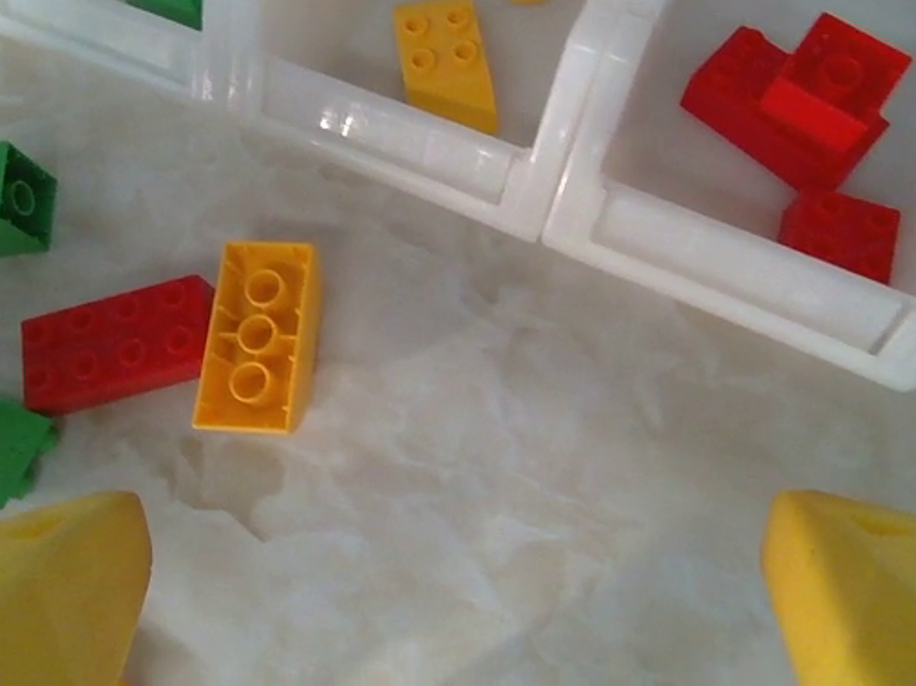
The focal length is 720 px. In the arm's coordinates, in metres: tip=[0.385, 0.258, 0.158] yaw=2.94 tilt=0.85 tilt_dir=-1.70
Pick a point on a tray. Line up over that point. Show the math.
Tray: at (571, 207)
Where the gripper would land: (493, 546)
Error right in the image ≈ 0.027 m
Error up in the image ≈ 0.097 m
Image right, in the arm's axes = (cos(yaw), sin(yaw)) = (cos(2.94), sin(2.94)) = (-0.980, 0.200)
Image up, in the arm's axes = (-sin(yaw), cos(yaw)) = (-0.200, -0.980)
Move = error right × image right + error up × image up = 0.027 × (-0.980, 0.200) + 0.097 × (-0.200, -0.980) = (-0.046, -0.090) m
Target = tip + move = (0.385, 0.258) + (-0.046, -0.090) = (0.339, 0.168) m
Length of the move = √((-0.046)² + (-0.090)²) = 0.101 m
Lined up before the move (within 0.02 m)? 0.101 ≥ 0.02, so no
